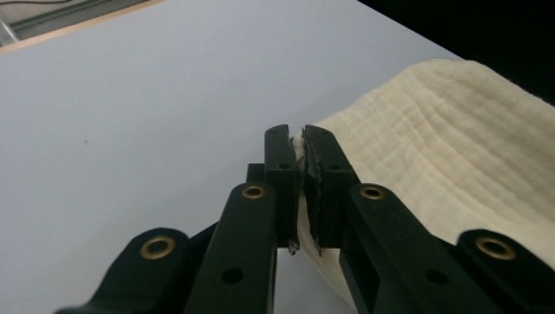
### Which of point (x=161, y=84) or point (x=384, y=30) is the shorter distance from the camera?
point (x=161, y=84)

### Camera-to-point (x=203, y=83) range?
around 252 mm

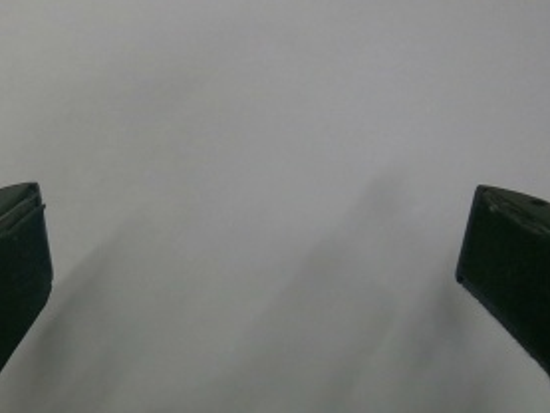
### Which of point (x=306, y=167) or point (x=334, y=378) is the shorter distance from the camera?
point (x=334, y=378)

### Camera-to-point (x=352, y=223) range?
around 131 mm

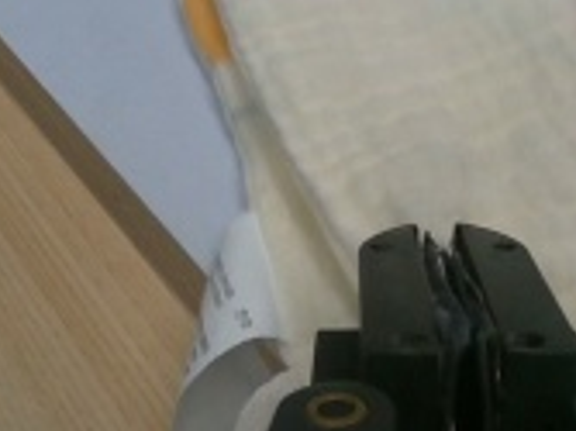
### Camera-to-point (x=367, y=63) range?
around 169 mm

